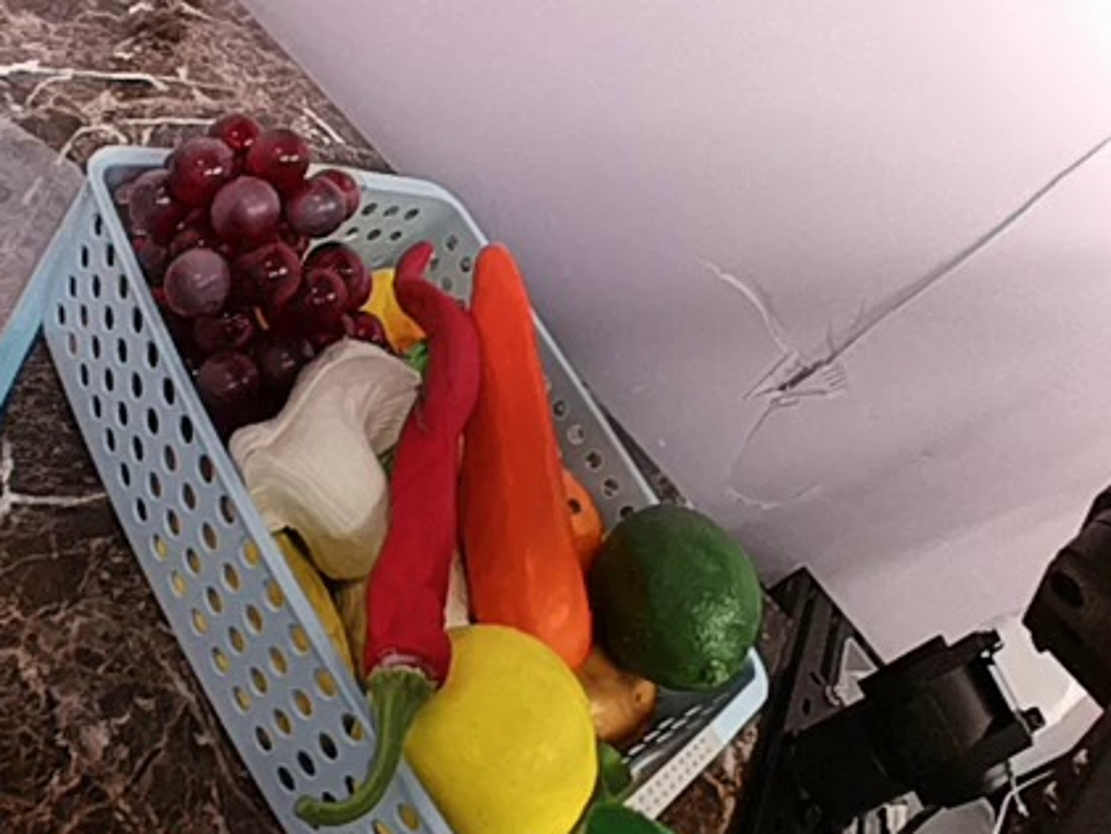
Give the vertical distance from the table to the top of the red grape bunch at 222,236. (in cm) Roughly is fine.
Approximately 14 cm
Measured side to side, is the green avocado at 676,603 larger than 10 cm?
No
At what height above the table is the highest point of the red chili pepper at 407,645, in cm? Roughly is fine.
Approximately 11 cm
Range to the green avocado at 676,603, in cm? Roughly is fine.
Approximately 34 cm
